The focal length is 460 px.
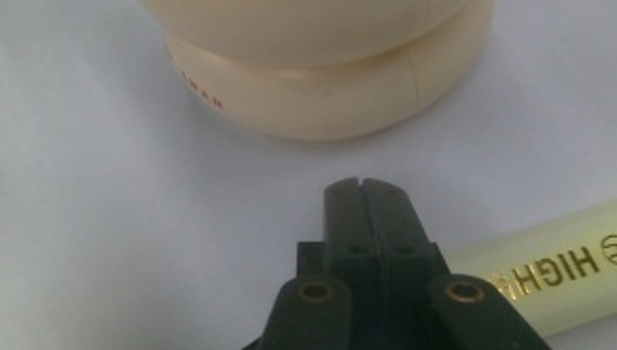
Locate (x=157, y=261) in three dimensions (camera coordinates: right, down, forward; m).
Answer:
(-0.043, 0.025, 0.133)

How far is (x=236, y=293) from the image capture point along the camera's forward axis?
12.5cm

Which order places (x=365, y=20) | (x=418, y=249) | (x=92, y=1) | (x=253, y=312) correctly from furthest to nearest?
(x=92, y=1), (x=253, y=312), (x=365, y=20), (x=418, y=249)

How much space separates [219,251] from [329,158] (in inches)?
1.68

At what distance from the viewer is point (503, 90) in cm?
14.2

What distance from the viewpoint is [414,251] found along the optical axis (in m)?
0.074

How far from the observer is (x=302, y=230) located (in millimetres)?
131

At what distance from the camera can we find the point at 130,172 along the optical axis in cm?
14.9

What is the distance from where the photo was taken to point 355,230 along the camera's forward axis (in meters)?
0.083

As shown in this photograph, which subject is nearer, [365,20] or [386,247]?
[386,247]

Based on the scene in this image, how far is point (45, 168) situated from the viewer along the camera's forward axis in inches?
6.12

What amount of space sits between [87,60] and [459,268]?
0.153 meters

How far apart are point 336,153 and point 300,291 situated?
0.078 m

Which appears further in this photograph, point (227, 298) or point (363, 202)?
point (227, 298)

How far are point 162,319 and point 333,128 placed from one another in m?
0.070

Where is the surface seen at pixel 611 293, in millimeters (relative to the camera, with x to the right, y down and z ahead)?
(68, 27, 101)

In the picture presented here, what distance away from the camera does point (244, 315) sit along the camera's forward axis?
0.122 m

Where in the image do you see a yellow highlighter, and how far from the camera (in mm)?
(603, 257), 102 mm
